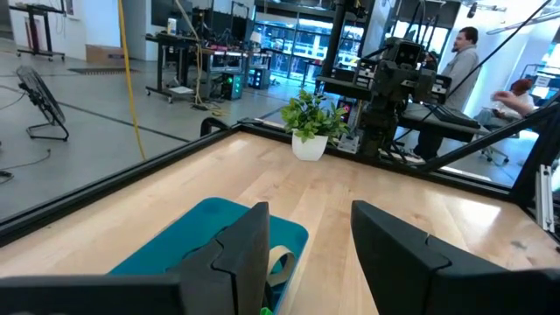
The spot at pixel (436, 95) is 204 mm above the work surface.
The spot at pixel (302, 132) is 72 mm above the work surface.
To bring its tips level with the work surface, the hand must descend 189 mm.
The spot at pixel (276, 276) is 24 mm above the work surface.
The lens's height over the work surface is 246 mm.
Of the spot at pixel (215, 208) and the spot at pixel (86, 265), the spot at pixel (86, 265) is lower.
